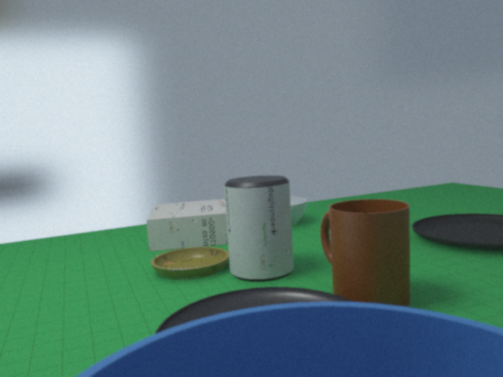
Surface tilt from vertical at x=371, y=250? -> 0°
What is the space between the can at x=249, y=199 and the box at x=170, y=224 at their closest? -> 10 cm
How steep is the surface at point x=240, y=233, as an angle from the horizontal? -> 90°
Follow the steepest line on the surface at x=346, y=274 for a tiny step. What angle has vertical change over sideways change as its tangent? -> 89°
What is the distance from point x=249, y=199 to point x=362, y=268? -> 14 cm
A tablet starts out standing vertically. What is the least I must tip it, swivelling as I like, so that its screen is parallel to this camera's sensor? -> 8°
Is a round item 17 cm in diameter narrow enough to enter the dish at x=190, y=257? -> nope
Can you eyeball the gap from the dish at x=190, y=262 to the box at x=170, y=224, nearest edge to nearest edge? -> 6 cm
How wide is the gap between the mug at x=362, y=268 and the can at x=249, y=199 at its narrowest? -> 4 cm
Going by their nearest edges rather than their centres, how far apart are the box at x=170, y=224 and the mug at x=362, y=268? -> 19 cm
